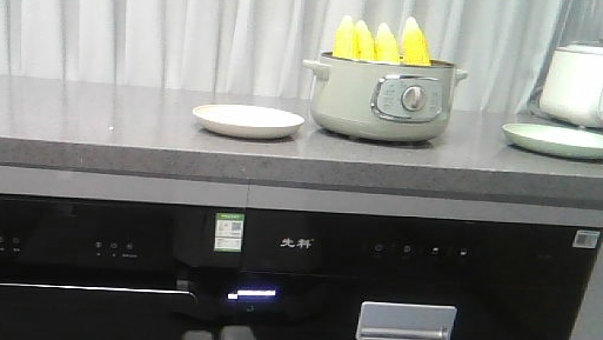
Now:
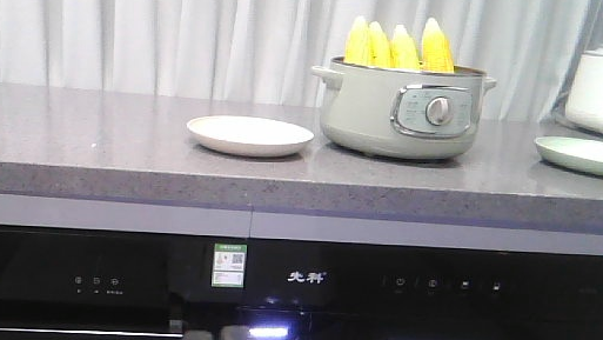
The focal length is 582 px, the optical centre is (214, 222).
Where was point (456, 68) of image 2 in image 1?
[431, 61]
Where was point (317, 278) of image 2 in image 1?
[306, 244]
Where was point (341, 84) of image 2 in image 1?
[329, 75]
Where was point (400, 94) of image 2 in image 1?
[379, 84]
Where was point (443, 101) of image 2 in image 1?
[417, 90]
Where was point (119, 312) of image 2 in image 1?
[133, 273]
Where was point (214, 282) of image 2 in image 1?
[216, 247]
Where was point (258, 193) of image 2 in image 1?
[253, 168]
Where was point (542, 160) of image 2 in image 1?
[511, 144]
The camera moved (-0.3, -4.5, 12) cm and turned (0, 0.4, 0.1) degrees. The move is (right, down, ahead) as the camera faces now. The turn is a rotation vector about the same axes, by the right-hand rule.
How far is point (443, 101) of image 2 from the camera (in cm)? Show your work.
Same point in image 1: (417, 90)
Lens distortion: small
With the camera's turn undone = (417, 90) rotated by (0, -0.4, -0.1) degrees = (412, 90)
Parallax in x = 412 - 443 = -31 px
Pixels from centre = 412 - 214 = 198 px
Depth = (focal length * move right - pixels from centre * move ahead) / parallax = (582 * (-0.3) - 198 * 12) / (-31) = (-174.6 - 2376) / (-31) = -2550.6 / (-31) = 82.3 cm
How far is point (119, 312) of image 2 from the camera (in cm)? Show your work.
Same point in image 1: (133, 273)
Lens distortion: small
With the camera's turn undone = (133, 273) rotated by (0, -0.4, -0.1) degrees = (129, 273)
Parallax in y = 273 - 312 = -39 px
Pixels from centre = 273 - 222 = 51 px
Depth = (focal length * move down - pixels from centre * move ahead) / parallax = (582 * (-4.5) - 51 * 12) / (-39) = (-2619 - 612) / (-39) = -3231 / (-39) = 82.8 cm
